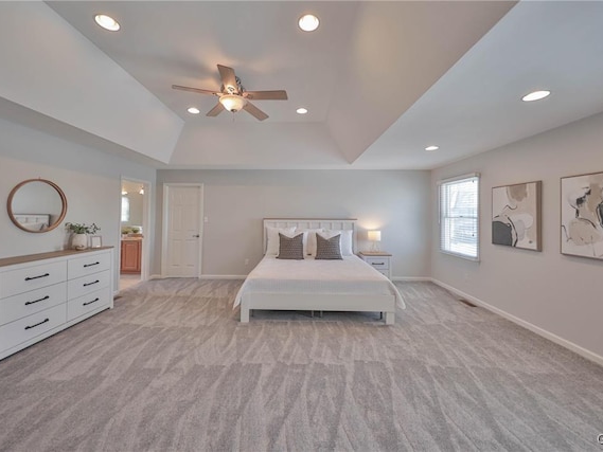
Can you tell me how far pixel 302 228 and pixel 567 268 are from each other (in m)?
3.83

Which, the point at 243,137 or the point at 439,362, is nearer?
the point at 439,362

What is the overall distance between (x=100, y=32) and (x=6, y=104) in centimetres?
106

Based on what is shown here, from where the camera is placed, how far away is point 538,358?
244cm

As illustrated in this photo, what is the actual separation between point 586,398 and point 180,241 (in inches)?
238

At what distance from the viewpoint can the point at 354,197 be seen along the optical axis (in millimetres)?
5379

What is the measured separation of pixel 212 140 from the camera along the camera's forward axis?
14.9ft

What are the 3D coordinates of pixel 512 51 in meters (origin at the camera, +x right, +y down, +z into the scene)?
(1.23, -1.02, 1.48)

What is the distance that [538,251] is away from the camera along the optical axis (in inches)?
116

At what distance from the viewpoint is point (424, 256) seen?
211 inches

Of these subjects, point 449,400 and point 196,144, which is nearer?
point 449,400

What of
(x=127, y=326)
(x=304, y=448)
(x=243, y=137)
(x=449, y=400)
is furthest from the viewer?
(x=243, y=137)

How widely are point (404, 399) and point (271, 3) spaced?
10.5ft

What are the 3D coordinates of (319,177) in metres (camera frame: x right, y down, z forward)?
(0.38, -1.06, 5.38)

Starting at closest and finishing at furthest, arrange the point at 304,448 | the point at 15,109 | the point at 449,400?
1. the point at 304,448
2. the point at 449,400
3. the point at 15,109

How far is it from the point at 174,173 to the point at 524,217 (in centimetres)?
609

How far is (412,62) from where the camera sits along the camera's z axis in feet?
6.10

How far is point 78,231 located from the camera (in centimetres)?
334

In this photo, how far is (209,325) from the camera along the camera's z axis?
3049 mm

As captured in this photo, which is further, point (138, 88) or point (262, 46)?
point (138, 88)

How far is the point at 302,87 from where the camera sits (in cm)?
319

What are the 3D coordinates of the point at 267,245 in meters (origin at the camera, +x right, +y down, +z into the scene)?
(-0.72, 0.40, 5.14)

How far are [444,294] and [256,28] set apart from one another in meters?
4.69
